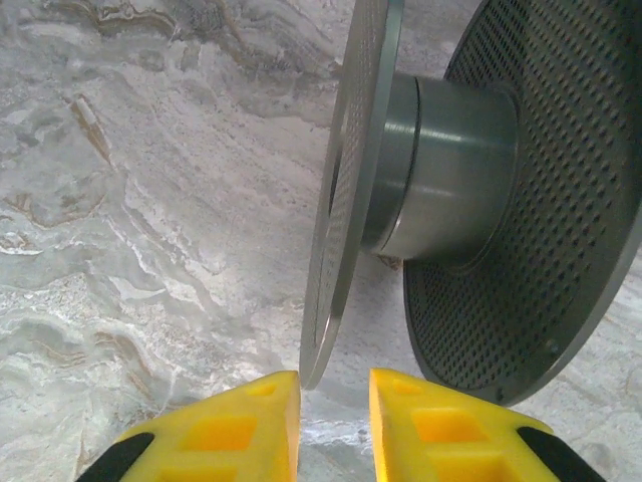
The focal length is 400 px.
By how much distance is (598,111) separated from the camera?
11.0cm

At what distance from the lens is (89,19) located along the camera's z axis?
0.273m

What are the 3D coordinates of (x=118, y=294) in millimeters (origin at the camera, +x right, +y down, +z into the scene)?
(-141, 36, 266)

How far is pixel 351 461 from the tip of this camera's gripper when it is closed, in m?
0.215

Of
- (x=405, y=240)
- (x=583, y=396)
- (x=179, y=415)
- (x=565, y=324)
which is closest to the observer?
(x=179, y=415)

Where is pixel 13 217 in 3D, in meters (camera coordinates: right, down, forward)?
(-0.211, -0.016, 0.263)

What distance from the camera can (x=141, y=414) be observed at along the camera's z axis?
0.863ft

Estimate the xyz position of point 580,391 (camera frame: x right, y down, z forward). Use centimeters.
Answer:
(18.8, 11.0, 28.7)

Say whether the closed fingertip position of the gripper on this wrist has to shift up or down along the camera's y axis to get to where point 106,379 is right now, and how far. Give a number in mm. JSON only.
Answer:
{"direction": "down", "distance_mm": 57}

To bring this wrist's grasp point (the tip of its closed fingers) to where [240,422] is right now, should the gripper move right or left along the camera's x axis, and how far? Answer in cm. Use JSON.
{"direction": "left", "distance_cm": 1.7}

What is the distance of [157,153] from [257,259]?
101 millimetres

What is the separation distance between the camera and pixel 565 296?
0.109 meters

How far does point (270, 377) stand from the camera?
0.086 meters

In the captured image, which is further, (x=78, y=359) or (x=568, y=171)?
(x=78, y=359)

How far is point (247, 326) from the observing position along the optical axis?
271 mm

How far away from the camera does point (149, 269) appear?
26.8cm

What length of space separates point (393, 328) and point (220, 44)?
0.237 metres

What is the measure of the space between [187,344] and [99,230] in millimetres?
98

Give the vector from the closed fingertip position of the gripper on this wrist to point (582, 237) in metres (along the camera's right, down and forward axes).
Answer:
(0.069, -0.036, 0.014)

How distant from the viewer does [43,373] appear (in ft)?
0.851

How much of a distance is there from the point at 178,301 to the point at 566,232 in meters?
0.235

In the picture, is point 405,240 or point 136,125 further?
point 136,125

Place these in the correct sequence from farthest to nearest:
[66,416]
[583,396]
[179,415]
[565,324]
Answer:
[583,396]
[66,416]
[565,324]
[179,415]

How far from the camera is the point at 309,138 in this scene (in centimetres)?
28.1

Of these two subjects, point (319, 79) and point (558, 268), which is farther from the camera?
point (319, 79)

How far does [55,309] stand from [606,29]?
1.053ft

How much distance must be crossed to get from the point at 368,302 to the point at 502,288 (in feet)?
0.480
